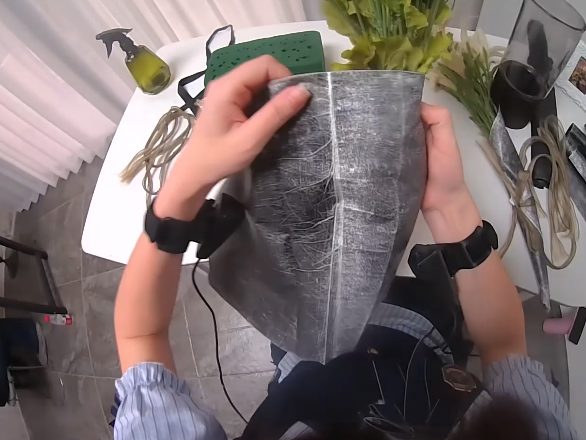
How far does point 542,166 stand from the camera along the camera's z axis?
0.337m

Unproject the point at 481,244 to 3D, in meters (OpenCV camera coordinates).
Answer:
(0.189, 0.026, 0.249)

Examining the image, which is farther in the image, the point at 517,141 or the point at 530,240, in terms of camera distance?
the point at 517,141

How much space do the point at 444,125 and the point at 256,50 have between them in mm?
418

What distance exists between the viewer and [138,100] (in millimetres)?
625

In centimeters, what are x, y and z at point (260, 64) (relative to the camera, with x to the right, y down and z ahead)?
(-2.3, -10.3, 17.6)

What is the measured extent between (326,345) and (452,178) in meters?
0.194

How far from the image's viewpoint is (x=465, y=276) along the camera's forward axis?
0.888 feet

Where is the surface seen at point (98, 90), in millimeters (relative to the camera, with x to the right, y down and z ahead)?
(-939, -600, 1068)

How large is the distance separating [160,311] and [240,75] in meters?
0.233

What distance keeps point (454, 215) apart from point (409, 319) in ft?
0.860

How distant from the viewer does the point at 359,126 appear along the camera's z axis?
0.623ft

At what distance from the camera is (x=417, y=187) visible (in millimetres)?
225

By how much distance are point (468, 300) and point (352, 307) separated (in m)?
0.143

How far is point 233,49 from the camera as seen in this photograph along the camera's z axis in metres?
0.497

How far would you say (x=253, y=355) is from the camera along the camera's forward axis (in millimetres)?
1086

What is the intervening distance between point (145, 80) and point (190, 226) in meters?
0.552

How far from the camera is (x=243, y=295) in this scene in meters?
0.356

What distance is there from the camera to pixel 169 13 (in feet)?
3.062
